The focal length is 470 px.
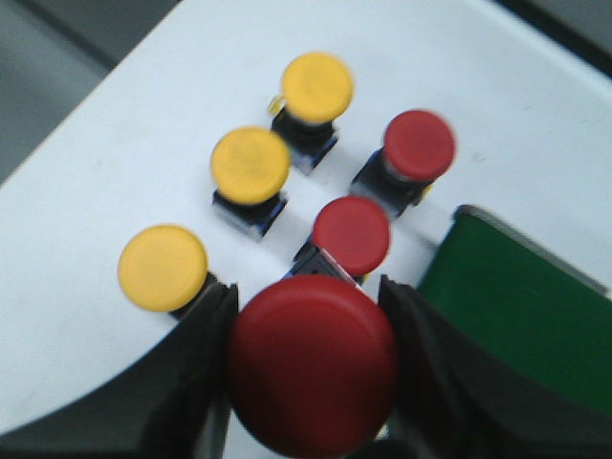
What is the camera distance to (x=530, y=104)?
0.341 meters

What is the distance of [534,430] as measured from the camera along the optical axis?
0.199 ft

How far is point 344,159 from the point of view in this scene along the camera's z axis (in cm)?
31.1

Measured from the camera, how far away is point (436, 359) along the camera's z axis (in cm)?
8.6

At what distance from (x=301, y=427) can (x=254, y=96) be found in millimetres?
252

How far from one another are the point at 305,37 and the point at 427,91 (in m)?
0.095

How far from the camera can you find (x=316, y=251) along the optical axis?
8.31 inches

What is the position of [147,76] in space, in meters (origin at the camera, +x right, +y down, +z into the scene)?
(-0.105, -0.087, 0.310)

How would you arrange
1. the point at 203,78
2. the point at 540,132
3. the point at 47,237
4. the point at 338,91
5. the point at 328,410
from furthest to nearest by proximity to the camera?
the point at 540,132, the point at 203,78, the point at 47,237, the point at 338,91, the point at 328,410

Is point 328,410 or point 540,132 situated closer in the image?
point 328,410

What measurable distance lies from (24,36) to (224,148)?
1133 millimetres

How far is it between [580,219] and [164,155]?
0.278 metres

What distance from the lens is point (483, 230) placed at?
0.231 metres

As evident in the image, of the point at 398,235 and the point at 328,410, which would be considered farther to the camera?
the point at 398,235

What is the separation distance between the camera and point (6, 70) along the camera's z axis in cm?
107.2

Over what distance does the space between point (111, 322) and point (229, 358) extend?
0.189 meters

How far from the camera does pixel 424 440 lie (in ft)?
0.293

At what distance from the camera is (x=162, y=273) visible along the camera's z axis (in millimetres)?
203

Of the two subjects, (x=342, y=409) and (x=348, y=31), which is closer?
(x=342, y=409)

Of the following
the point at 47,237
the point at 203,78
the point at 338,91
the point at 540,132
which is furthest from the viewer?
the point at 540,132

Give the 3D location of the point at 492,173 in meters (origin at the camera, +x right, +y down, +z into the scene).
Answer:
(0.127, -0.024, 0.321)

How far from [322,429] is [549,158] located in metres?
0.297

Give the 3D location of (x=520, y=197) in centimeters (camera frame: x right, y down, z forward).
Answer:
(14.4, -0.7, 31.8)
